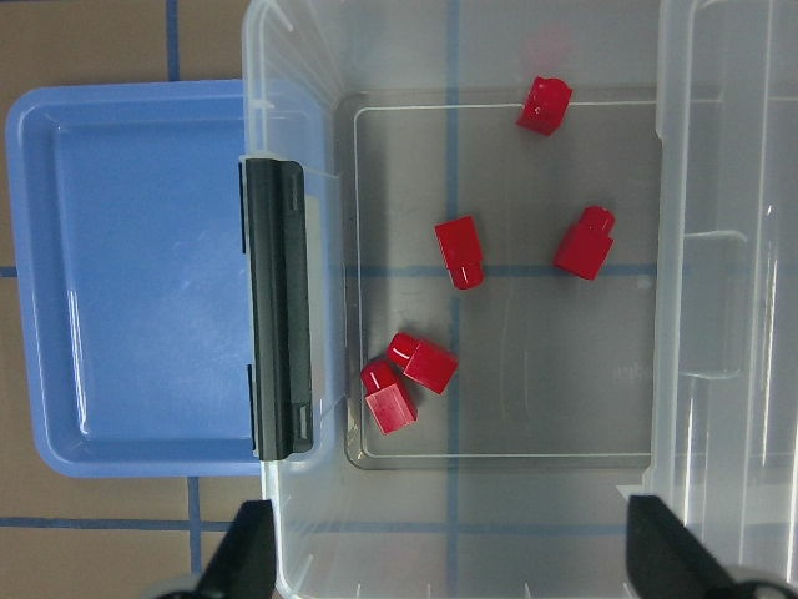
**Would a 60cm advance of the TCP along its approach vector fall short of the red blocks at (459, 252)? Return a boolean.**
false

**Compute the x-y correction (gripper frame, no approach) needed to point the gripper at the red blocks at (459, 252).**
right 3.1cm, up 6.2cm

